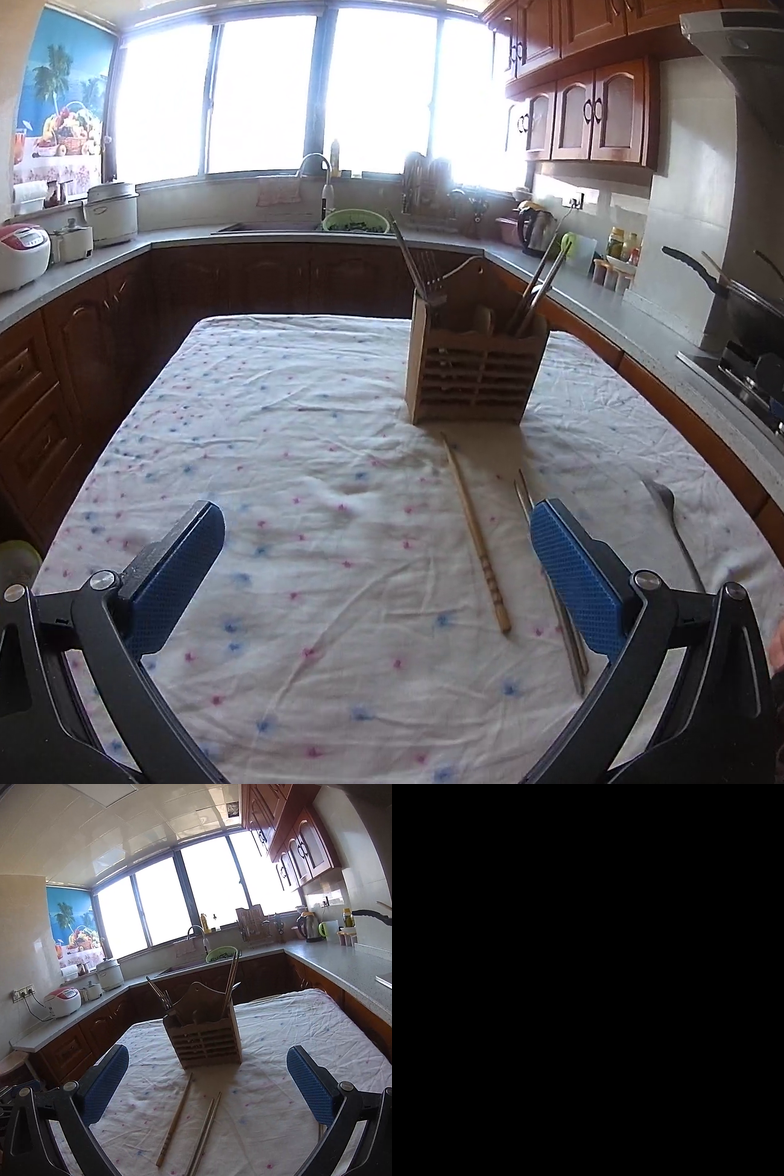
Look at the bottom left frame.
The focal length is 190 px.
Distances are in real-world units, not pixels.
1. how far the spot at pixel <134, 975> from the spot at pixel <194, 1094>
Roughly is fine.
220 cm.
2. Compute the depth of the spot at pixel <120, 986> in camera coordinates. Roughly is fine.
188 cm.
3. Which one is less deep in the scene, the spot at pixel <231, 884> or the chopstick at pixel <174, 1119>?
The chopstick at pixel <174, 1119>.
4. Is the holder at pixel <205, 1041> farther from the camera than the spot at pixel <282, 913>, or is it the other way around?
The spot at pixel <282, 913>.
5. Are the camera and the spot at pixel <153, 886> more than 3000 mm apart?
No.
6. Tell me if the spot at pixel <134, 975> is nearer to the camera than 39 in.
No.
